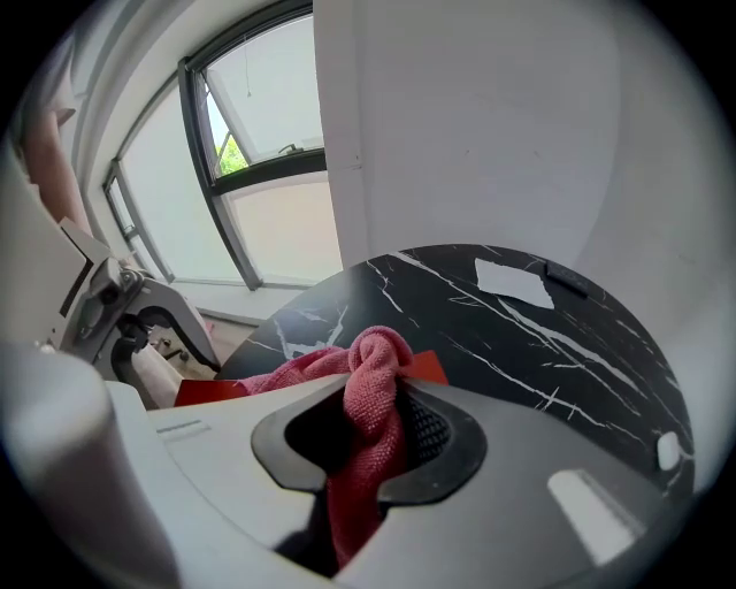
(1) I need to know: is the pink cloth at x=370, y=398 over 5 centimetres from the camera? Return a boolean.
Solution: true
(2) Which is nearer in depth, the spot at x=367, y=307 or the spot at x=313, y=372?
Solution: the spot at x=313, y=372
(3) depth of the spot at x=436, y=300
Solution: 22.4 centimetres
